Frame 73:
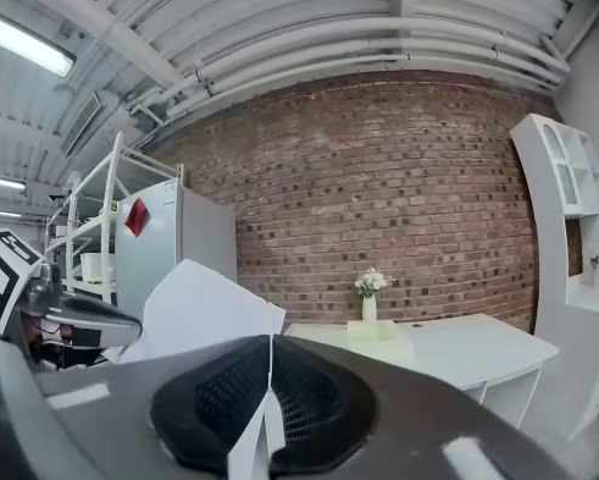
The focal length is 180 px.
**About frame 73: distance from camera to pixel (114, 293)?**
69.2 cm.

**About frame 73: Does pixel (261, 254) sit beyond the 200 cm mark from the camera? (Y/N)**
N.

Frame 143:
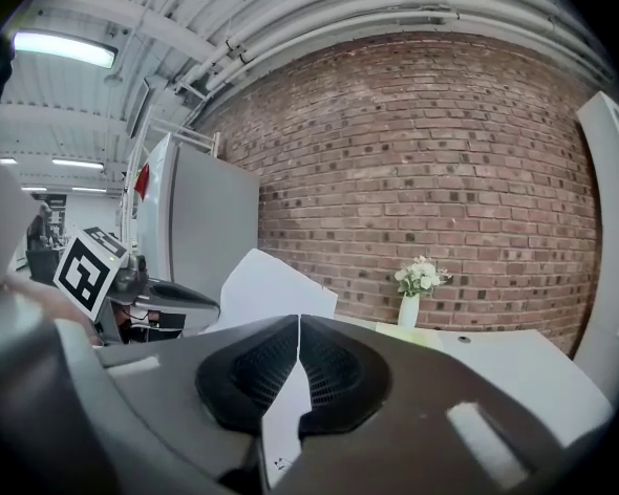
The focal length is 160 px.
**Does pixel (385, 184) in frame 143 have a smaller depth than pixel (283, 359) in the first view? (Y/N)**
N.

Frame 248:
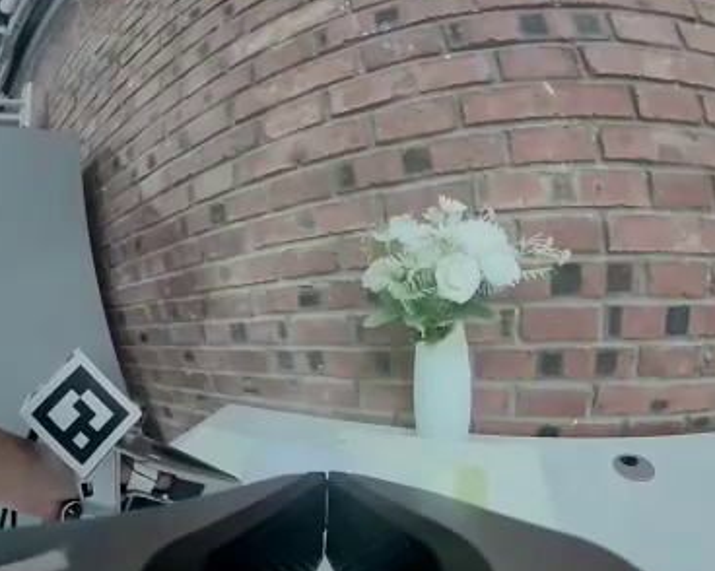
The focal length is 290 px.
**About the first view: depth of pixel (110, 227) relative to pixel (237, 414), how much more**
69.3 cm.

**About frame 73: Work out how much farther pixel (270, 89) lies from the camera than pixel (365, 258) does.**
24.8 cm.

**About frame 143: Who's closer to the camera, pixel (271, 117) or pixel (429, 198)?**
Pixel (429, 198).

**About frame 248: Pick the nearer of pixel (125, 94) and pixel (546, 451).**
Pixel (546, 451).

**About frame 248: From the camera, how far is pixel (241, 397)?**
56.6 cm.

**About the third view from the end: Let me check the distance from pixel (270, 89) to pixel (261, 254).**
136.4 cm.

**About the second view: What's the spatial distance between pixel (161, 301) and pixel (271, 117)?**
122.3 cm.

